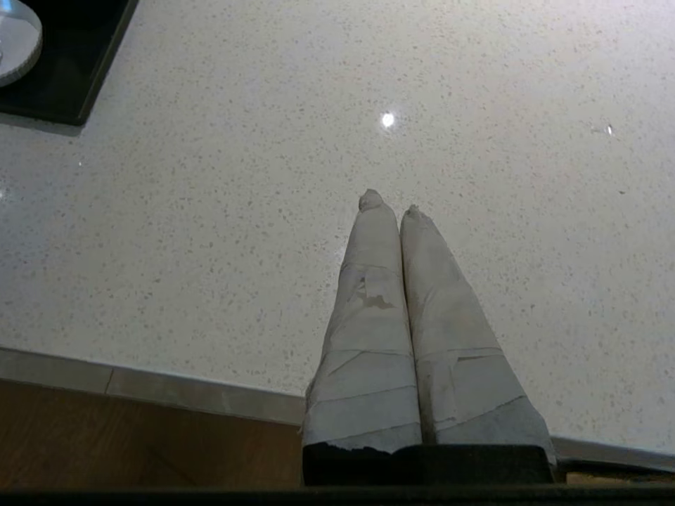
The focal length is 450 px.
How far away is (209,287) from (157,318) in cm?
4.1

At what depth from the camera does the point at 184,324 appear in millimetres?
322

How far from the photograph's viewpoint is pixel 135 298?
1.070 feet

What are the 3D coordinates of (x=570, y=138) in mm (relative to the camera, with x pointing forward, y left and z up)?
(399, -211, 104)

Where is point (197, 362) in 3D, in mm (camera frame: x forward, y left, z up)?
(313, 95, -75)

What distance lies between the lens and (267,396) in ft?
1.013

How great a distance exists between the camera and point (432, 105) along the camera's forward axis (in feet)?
1.327

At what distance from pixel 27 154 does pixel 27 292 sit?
112 mm

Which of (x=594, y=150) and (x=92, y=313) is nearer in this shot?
(x=92, y=313)

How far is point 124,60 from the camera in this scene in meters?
0.397

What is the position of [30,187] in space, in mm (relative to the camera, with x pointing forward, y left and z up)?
(348, 229, 48)

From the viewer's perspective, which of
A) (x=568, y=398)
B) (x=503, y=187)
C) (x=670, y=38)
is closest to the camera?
(x=568, y=398)

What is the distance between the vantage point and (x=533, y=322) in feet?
1.092

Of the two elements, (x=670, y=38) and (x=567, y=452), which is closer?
(x=567, y=452)

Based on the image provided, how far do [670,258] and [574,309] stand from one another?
0.102 meters

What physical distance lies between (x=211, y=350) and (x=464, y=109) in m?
0.294

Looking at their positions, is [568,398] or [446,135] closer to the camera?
[568,398]

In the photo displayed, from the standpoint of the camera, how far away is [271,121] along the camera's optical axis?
38.8 cm

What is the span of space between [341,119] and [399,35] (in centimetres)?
11.7

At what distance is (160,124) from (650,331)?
42.1 cm

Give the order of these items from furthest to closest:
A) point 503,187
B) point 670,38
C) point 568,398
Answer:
point 670,38, point 503,187, point 568,398

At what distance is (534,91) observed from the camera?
416mm

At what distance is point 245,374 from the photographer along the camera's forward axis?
31.2cm
